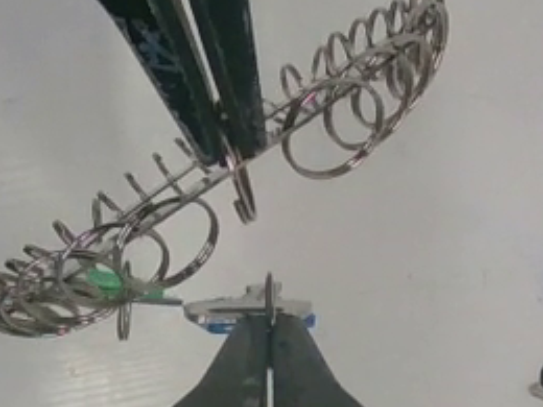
For this photo, is pixel (326, 193) or pixel (209, 145) closer to the camera? -> pixel (209, 145)
What's the distance to pixel (362, 280) from the camera position? A rough figure will do. Don't use digits. -> forty-one centimetres
Work out how far pixel (115, 111) is from the camera's viewpoint. A rough figure will do. Don't use digits. -> thirty-eight centimetres
